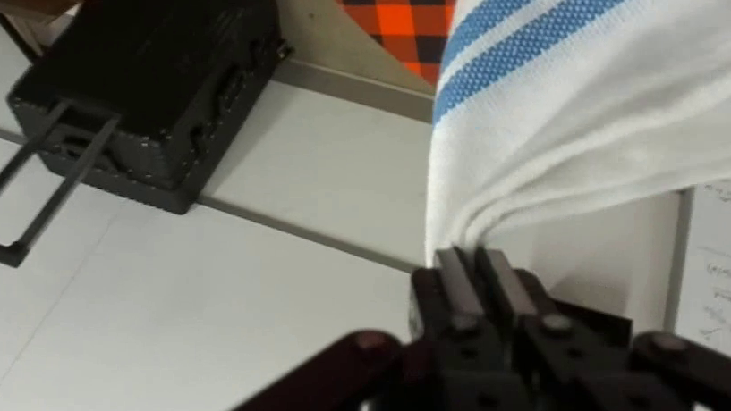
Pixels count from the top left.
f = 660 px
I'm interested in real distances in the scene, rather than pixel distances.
The point at (x=419, y=162) lies at a distance from the point at (x=214, y=142) of about 0.52 m.
The distance from the camera to the point at (x=419, y=162) exceeds that to the point at (x=172, y=142) by 0.24 m.
A string stretched from the point at (x=522, y=319) to the point at (x=172, y=142) would measure 1.38 m.
The distance between the lens and the point at (x=522, y=319) is 0.13 m.
Measured from the camera, the point at (x=385, y=116) is 1.77 m away.
